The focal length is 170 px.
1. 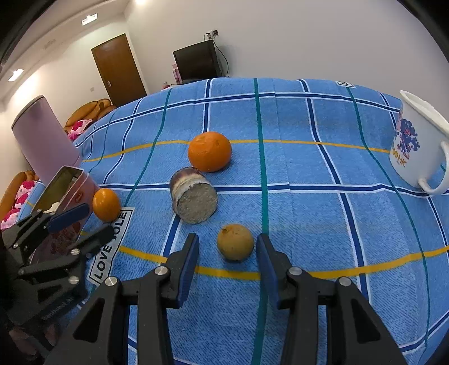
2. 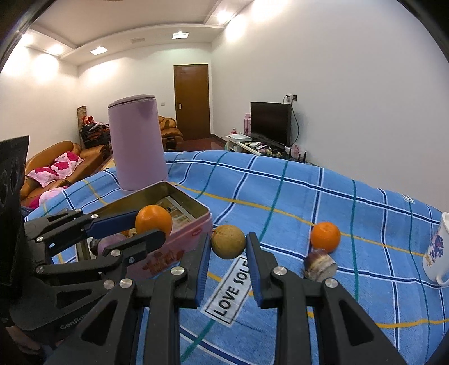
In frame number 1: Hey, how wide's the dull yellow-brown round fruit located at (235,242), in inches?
1.0
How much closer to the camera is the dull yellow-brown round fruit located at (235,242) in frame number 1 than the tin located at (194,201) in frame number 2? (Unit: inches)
6.0
